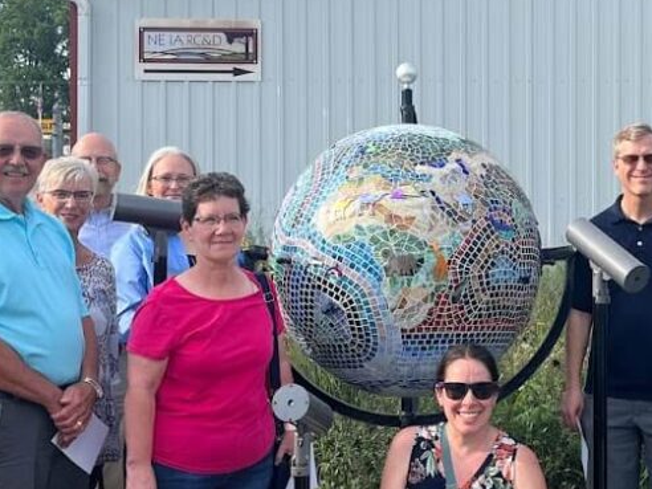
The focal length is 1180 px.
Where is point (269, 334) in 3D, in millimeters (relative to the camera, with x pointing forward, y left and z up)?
(3563, 159, -262)

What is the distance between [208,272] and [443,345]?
0.71 meters

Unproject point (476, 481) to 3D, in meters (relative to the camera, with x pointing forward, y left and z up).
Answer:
(3.38, -0.43, -0.67)

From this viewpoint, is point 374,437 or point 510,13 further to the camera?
point 510,13

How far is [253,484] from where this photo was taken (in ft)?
12.0

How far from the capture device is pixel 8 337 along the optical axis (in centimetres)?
351

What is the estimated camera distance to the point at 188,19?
10060 mm

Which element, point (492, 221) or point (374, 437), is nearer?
point (492, 221)

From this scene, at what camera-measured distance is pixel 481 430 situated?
342 centimetres

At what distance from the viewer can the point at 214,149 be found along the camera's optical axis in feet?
33.4

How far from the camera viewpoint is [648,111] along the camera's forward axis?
32.8ft

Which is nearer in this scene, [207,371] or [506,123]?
[207,371]

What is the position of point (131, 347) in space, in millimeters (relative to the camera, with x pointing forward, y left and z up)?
(3481, 537, -287)

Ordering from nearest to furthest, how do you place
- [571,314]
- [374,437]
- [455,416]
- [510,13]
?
[455,416] < [571,314] < [374,437] < [510,13]

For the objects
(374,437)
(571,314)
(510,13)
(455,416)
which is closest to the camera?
(455,416)

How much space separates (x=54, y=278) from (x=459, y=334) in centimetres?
119

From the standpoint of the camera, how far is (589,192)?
10114mm

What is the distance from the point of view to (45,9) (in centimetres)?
5960

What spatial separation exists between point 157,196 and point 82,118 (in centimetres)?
560

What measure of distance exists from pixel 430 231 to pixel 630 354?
3.44 ft

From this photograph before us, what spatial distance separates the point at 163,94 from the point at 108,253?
18.4 ft

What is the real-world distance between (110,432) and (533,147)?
261 inches

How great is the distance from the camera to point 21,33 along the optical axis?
59.4 metres
